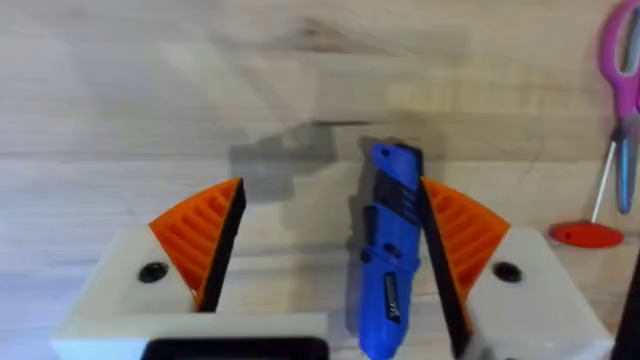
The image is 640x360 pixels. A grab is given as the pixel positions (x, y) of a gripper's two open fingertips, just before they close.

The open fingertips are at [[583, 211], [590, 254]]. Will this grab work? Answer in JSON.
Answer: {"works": true}

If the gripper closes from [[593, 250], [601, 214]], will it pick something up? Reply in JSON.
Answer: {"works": true}

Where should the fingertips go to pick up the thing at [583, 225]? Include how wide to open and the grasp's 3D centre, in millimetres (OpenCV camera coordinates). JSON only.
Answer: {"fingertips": [[579, 253], [589, 211]], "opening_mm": 46, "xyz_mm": [271, 61, 382]}

